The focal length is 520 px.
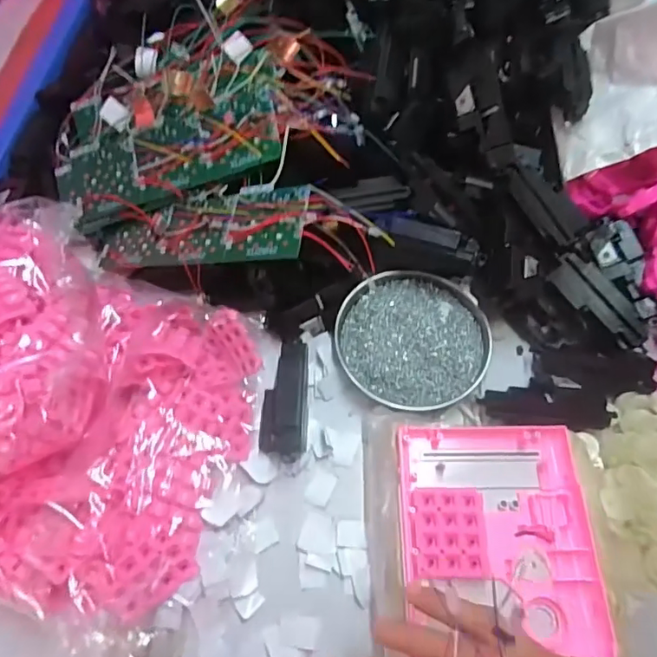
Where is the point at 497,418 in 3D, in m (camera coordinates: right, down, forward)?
(0.143, 0.076, 0.442)

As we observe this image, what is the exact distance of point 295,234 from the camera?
421 millimetres

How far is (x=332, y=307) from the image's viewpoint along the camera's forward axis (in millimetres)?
480

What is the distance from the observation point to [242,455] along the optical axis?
17.13 inches

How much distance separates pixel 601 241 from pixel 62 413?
0.47 metres

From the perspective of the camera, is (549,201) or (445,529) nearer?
(445,529)

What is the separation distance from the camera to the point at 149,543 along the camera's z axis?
0.37 metres

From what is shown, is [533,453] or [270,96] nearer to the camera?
[533,453]

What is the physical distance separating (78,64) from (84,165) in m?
0.18

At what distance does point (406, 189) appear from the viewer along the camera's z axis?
0.47 meters

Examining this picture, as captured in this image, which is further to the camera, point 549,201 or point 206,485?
point 549,201

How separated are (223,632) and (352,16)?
1.911 feet

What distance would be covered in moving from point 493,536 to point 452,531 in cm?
3.4

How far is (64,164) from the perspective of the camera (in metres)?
0.53

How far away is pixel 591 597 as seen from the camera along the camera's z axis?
14.05 inches

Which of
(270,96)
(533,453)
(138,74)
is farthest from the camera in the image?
(138,74)

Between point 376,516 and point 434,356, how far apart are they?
0.15 metres

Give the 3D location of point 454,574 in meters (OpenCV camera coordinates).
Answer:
(0.088, 0.172, 0.363)

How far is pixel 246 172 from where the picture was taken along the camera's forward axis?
466 mm

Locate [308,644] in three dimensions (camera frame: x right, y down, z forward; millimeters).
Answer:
(-15, 230, 379)

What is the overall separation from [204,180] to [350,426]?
26.0 cm

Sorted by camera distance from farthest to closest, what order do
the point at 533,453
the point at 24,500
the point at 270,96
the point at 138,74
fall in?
the point at 138,74 → the point at 270,96 → the point at 533,453 → the point at 24,500

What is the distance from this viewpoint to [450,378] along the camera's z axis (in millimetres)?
457
